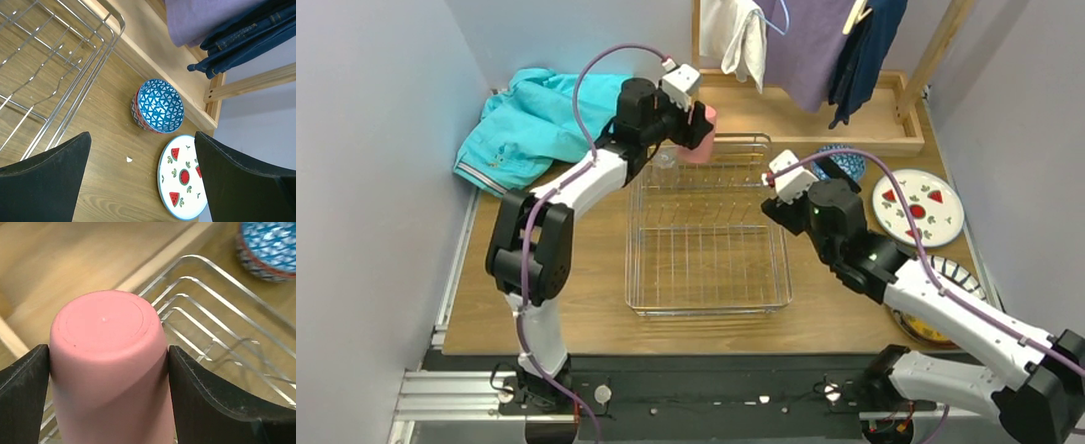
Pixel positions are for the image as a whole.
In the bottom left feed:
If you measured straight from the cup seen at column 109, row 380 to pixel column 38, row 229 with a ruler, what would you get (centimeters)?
Approx. 34.8 cm.
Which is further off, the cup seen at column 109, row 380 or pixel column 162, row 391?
Pixel column 162, row 391.
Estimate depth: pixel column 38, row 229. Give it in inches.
Approx. 15.7 in.
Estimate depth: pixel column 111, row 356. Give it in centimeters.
Approx. 12.7 cm.
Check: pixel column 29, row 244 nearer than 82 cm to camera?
Yes.
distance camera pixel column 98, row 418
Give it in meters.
Approx. 0.139 m.
